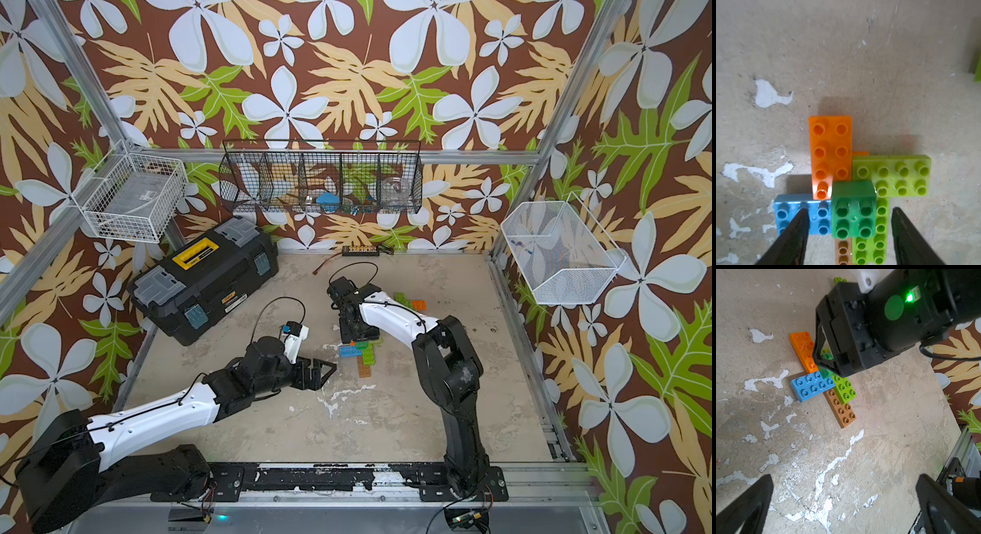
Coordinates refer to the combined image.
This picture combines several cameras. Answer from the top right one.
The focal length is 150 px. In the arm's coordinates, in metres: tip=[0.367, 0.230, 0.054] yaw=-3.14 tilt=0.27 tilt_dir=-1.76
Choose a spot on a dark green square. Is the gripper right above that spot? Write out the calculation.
Dark green square: at (853, 208)
Going straight down, the gripper lands at: (849, 209)
Error right in the picture ≈ 0.003 m
Error up in the picture ≈ -0.001 m
Picture right, in the arm's axes = (cos(yaw), sin(yaw)) = (cos(-3.14), sin(-3.14)) = (-1.000, -0.002)
Picture up, in the arm's axes = (-sin(yaw), cos(yaw)) = (0.002, -1.000)
Move = error right * picture right + error up * picture up = 0.003 * (-1.000, -0.002) + (-0.001) * (0.002, -1.000) = (-0.003, 0.001) m
New position = tip + move = (0.367, 0.230) + (-0.003, 0.001) = (0.364, 0.231) m
Length of the move = sqrt((-0.003)^2 + 0.001^2) = 0.003 m
Lined up (within 0.02 m)? 0.003 < 0.02, so yes
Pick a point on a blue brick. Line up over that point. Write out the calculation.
Blue brick: at (785, 206)
Going straight down, the gripper lands at: (849, 209)
Error right in the picture ≈ -0.051 m
Error up in the picture ≈ -0.011 m, after correcting for the viewing angle (in raw pixels, the point is above the landing spot)
Picture right, in the arm's axes = (cos(yaw), sin(yaw)) = (cos(-3.14), sin(-3.14)) = (-1.000, -0.002)
Picture up, in the arm's axes = (-sin(yaw), cos(yaw)) = (0.002, -1.000)
Move = error right * picture right + error up * picture up = -0.051 * (-1.000, -0.002) + (-0.011) * (0.002, -1.000) = (0.051, 0.011) m
New position = tip + move = (0.367, 0.230) + (0.051, 0.011) = (0.418, 0.241) m
Length of the move = sqrt(0.051^2 + 0.011^2) = 0.052 m
Lined up before the move (within 0.02 m)? 0.052 >= 0.02, so no
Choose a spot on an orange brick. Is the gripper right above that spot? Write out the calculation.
Orange brick: at (831, 151)
Going straight down, the gripper lands at: (849, 209)
Error right in the picture ≈ -0.013 m
Error up in the picture ≈ 0.032 m
Picture right, in the arm's axes = (cos(yaw), sin(yaw)) = (cos(-3.14), sin(-3.14)) = (-1.000, -0.002)
Picture up, in the arm's axes = (-sin(yaw), cos(yaw)) = (0.002, -1.000)
Move = error right * picture right + error up * picture up = -0.013 * (-1.000, -0.002) + 0.032 * (0.002, -1.000) = (0.013, -0.032) m
New position = tip + move = (0.367, 0.230) + (0.013, -0.032) = (0.380, 0.198) m
Length of the move = sqrt(0.013^2 + (-0.032)^2) = 0.035 m
Lined up (within 0.02 m)? 0.035 >= 0.02, so no
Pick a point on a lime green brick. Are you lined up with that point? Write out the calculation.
Lime green brick: at (892, 176)
Going straight down, the gripper lands at: (849, 209)
Error right in the picture ≈ 0.036 m
Error up in the picture ≈ 0.011 m
Picture right, in the arm's axes = (cos(yaw), sin(yaw)) = (cos(-3.14), sin(-3.14)) = (-1.000, -0.002)
Picture up, in the arm's axes = (-sin(yaw), cos(yaw)) = (0.002, -1.000)
Move = error right * picture right + error up * picture up = 0.036 * (-1.000, -0.002) + 0.011 * (0.002, -1.000) = (-0.036, -0.011) m
New position = tip + move = (0.367, 0.230) + (-0.036, -0.011) = (0.331, 0.219) m
Length of the move = sqrt((-0.036)^2 + (-0.011)^2) = 0.038 m
Lined up (within 0.02 m)? 0.038 >= 0.02, so no
